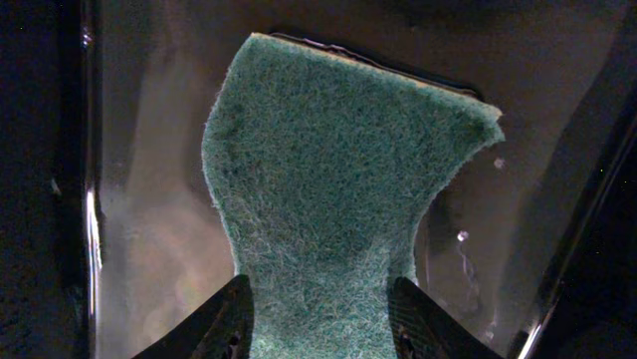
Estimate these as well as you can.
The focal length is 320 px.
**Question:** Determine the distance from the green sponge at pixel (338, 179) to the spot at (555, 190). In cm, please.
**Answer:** Around 7.3 centimetres.

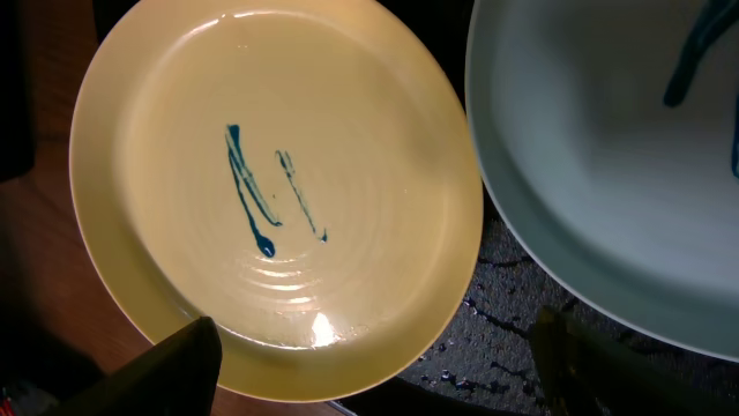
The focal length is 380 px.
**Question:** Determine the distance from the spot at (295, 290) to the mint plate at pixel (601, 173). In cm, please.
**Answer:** Around 14.0 centimetres.

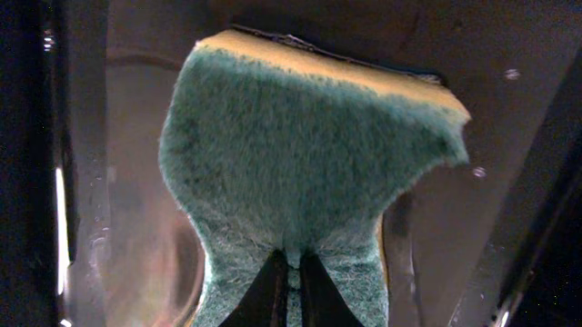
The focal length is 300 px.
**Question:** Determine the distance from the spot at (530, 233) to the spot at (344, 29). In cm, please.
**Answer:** Around 9.6 centimetres.

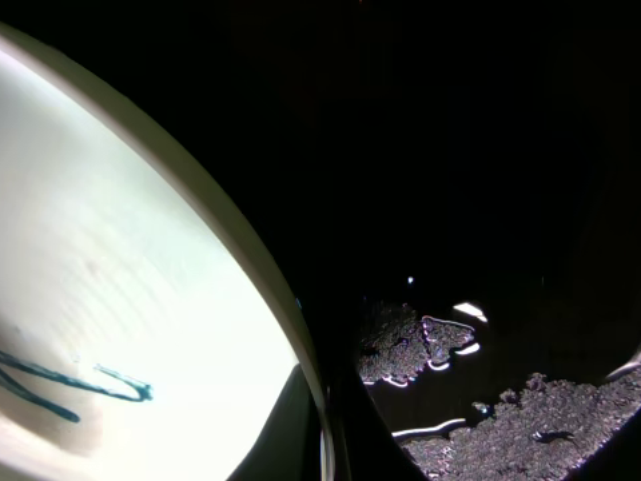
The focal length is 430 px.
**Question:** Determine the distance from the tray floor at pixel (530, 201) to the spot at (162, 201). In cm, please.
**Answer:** Around 7.0 centimetres.

